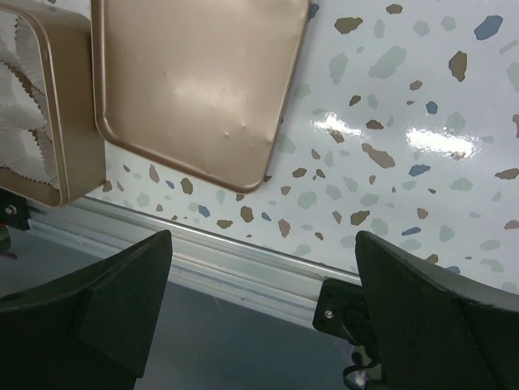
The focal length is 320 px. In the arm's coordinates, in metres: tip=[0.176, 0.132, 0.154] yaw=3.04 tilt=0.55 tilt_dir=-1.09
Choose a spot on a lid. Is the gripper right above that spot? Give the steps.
Lid: at (191, 75)
Spot straight below the gripper: (319, 153)
Offset right in the image ≈ -0.116 m
Offset up in the image ≈ 0.063 m
Image right, in the arm's axes = (cos(yaw), sin(yaw)) = (cos(3.04), sin(3.04)) = (-0.995, 0.101)
Image up, in the arm's axes = (-sin(yaw), cos(yaw)) = (-0.101, -0.995)
Move = offset right × image right + offset up × image up = -0.116 × (-0.995, 0.101) + 0.063 × (-0.101, -0.995) = (0.109, -0.074) m
Goal = tip + move = (0.176, 0.132) + (0.109, -0.074) = (0.285, 0.058) m
Length of the move = √(0.109² + (-0.074)²) = 0.132 m
Lined up (within 0.02 m)? 0.132 ≥ 0.02, so no
